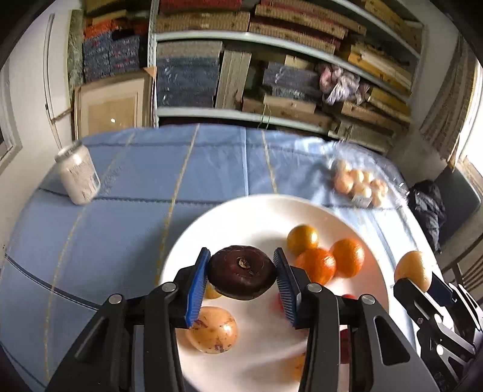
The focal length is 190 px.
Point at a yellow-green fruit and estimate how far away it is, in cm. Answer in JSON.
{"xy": [302, 239], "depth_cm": 19.6}
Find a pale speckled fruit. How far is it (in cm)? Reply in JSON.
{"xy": [212, 328], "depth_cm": 11.8}
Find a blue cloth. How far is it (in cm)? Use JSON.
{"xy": [145, 187], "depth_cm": 26.7}
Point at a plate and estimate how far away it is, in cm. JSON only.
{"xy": [241, 211], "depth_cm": 22.3}
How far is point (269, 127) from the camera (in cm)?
113.4
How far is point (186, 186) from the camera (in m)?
0.28
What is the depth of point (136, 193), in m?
0.26
